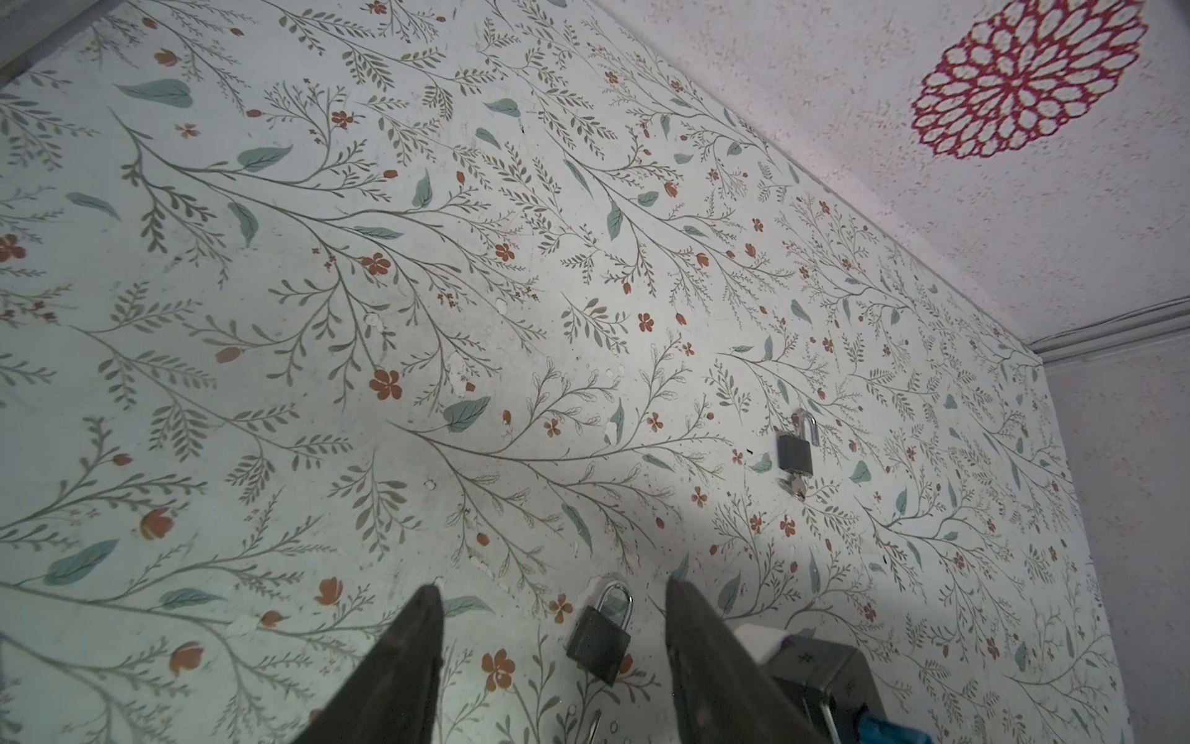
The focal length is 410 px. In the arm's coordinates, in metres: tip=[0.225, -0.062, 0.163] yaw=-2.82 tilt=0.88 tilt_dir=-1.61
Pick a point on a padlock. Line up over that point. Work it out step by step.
Padlock: pixel (597, 646)
Going straight down, the gripper lands at: (442, 561)
Offset right in the picture ≈ 0.090 m
Offset up in the picture ≈ -0.046 m
Picture right, in the arm's axes = (cos(yaw), sin(yaw)) = (cos(-2.82), sin(-2.82)) = (-0.949, -0.316)
Picture up, in the arm's axes = (-sin(yaw), cos(yaw)) = (0.316, -0.949)
Move = offset right × picture right + offset up × picture up = 0.090 × (-0.949, -0.316) + (-0.046) × (0.316, -0.949) = (-0.100, 0.015) m
Target = tip + move = (0.225, -0.062) + (-0.100, 0.015) = (0.125, -0.047) m
Distance to move = √((-0.100)² + 0.015²) = 0.101 m
Lined up before moving (within 0.02 m)? 0.101 ≥ 0.02, so no
